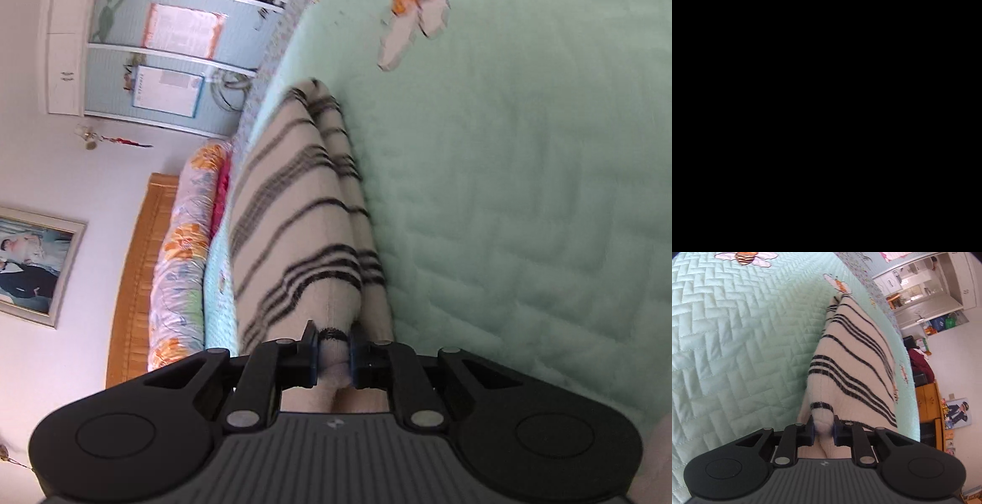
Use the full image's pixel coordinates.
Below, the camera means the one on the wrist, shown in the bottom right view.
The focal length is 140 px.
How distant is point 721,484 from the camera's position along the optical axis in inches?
1.45

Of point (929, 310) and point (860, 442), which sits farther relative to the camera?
point (929, 310)

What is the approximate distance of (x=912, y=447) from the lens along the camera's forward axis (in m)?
0.064

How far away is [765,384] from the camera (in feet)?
0.494

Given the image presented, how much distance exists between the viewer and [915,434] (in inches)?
24.88

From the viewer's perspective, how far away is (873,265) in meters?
1.572

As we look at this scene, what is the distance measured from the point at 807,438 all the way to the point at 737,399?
0.082 metres

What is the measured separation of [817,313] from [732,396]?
0.222 meters

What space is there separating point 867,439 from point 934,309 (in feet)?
10.426

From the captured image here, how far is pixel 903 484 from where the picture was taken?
1.61 inches

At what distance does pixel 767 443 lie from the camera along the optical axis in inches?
3.07

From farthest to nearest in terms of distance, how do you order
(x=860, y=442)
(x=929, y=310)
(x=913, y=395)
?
(x=929, y=310), (x=913, y=395), (x=860, y=442)

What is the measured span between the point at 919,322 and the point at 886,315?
6.052 ft

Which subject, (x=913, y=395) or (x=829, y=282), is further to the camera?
(x=913, y=395)

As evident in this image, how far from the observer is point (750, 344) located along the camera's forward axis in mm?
146

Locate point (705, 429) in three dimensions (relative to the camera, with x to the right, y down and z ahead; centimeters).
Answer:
(-10.6, 4.0, 9.1)

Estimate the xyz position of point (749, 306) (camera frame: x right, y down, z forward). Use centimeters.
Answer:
(-10.0, -10.3, 15.4)
